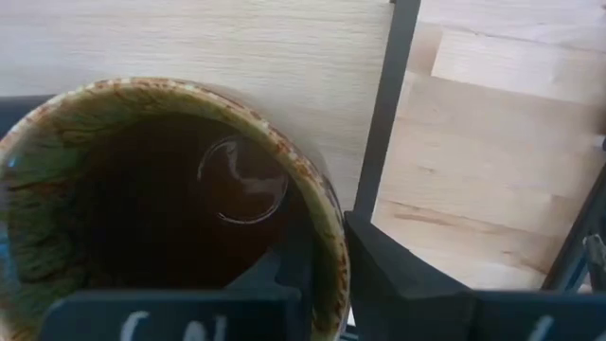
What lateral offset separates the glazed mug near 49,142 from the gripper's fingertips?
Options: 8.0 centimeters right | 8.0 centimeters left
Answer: 8.0 centimeters left
